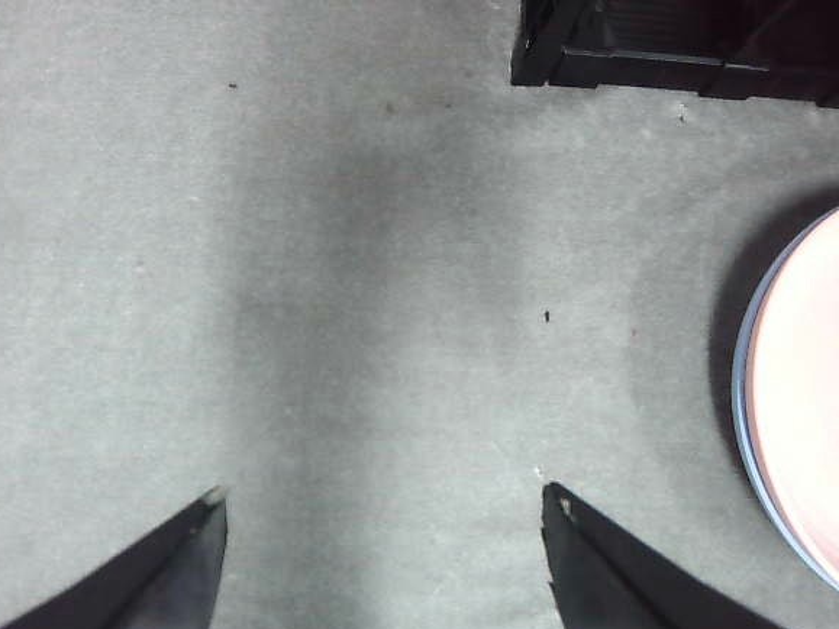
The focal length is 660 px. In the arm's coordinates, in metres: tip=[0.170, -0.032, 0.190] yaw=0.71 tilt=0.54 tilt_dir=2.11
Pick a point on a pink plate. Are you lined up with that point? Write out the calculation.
Pink plate: at (810, 407)
Going straight down, the gripper lands at: (350, 483)
Gap right in the image ≈ 0.218 m
Gap up in the image ≈ 0.034 m
Image right, in the arm's axes = (cos(yaw), sin(yaw)) = (cos(0.71), sin(0.71)) = (0.758, 0.652)
Image up, in the arm's axes = (-sin(yaw), cos(yaw)) = (-0.652, 0.758)
Move = gap right × image right + gap up × image up = 0.218 × (0.758, 0.652) + 0.034 × (-0.652, 0.758) = (0.143, 0.168) m
New position = tip + move = (0.170, -0.032) + (0.143, 0.168) = (0.313, 0.136) m
Distance to move = √(0.143² + 0.168²) = 0.221 m
Lined up (within 0.02 m)? 0.221 ≥ 0.02, so no
